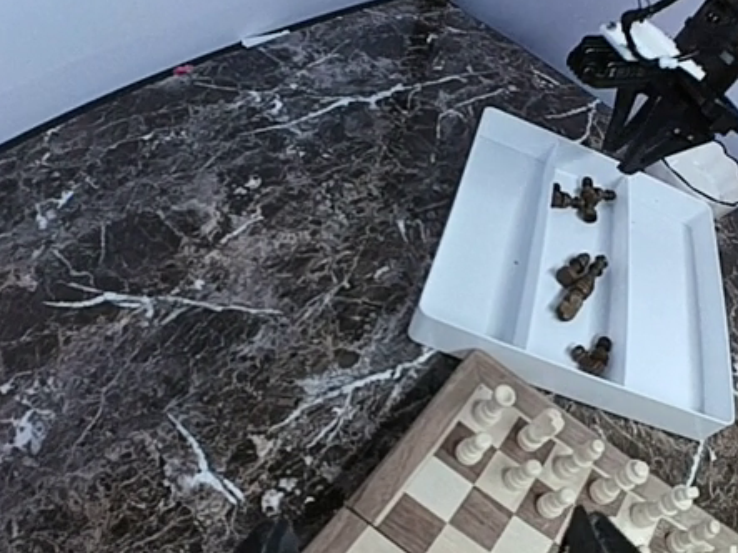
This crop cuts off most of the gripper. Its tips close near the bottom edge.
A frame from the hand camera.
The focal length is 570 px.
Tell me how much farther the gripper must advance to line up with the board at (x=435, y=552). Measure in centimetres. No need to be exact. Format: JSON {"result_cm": 13}
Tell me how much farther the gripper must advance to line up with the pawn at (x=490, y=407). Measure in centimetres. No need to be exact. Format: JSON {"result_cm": 21}
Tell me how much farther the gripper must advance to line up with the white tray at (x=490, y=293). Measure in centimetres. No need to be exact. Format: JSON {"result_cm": 33}
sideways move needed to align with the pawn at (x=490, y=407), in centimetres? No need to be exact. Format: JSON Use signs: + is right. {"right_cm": 4}
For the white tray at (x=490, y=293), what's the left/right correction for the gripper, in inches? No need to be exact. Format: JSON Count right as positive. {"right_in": 2}
